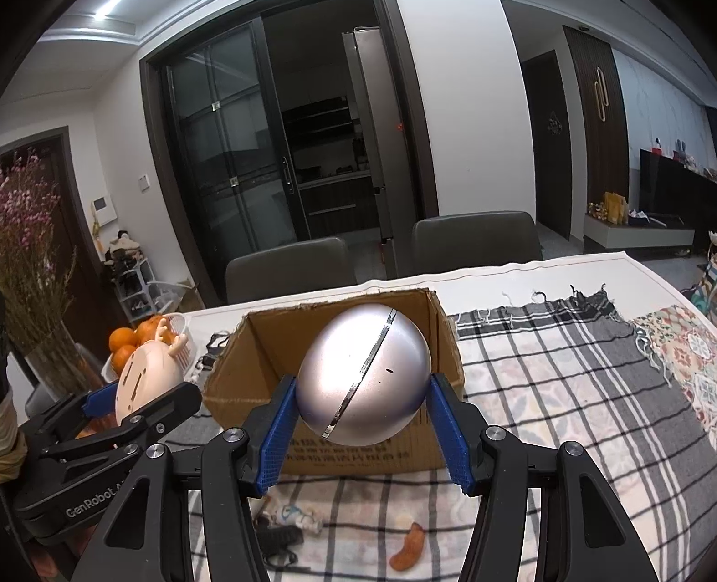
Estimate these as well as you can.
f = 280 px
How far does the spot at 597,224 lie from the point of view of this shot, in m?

Roughly 1.781 m from the viewpoint.

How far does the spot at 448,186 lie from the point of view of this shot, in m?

Roughly 1.317 m from the viewpoint.

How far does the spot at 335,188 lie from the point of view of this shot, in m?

Roughly 3.227 m from the viewpoint.

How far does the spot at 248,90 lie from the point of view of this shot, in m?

Roughly 1.181 m from the viewpoint.

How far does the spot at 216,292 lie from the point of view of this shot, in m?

Roughly 1.812 m from the viewpoint.

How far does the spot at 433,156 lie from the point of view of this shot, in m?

Roughly 1.252 m from the viewpoint.

